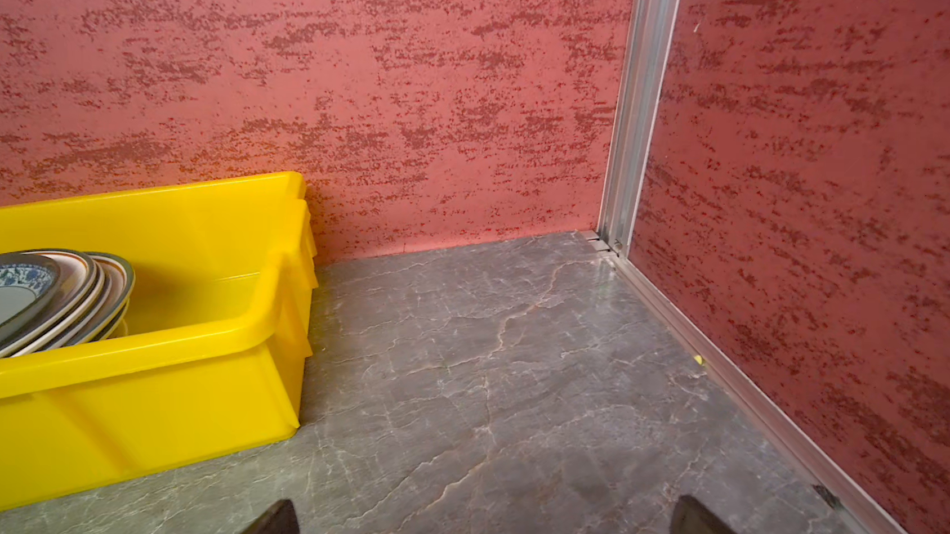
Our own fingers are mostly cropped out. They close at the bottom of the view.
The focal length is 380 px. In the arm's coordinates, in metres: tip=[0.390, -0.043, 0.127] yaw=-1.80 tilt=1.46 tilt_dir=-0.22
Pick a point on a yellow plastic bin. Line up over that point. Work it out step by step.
Yellow plastic bin: at (65, 420)
Going straight down, the gripper lands: below the picture
Error right in the picture ≈ -0.213 m
Error up in the picture ≈ 0.077 m
Picture right, in the arm's axes = (cos(yaw), sin(yaw)) = (cos(-1.80), sin(-1.80)) = (-0.227, -0.974)
Picture up, in the arm's axes = (-sin(yaw), cos(yaw)) = (0.974, -0.227)
Move = error right × picture right + error up × picture up = -0.213 × (-0.227, -0.974) + 0.077 × (0.974, -0.227) = (0.123, 0.190) m
Target = tip + move = (0.390, -0.043) + (0.123, 0.190) = (0.513, 0.147) m
Length of the move = √(0.123² + 0.190²) = 0.226 m
Lined up before moving (within 0.02 m)? 0.226 ≥ 0.02, so no
